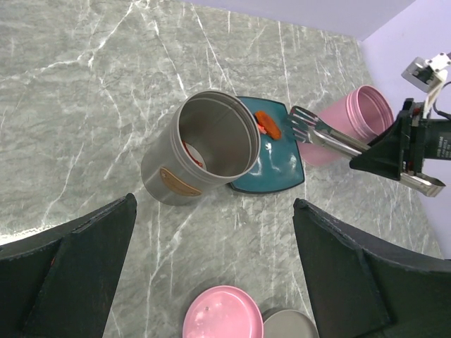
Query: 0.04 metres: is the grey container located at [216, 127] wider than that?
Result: Yes.
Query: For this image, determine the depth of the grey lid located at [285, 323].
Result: Approx. 0.432 metres.
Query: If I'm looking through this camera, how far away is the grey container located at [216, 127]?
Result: Approx. 0.378 metres.
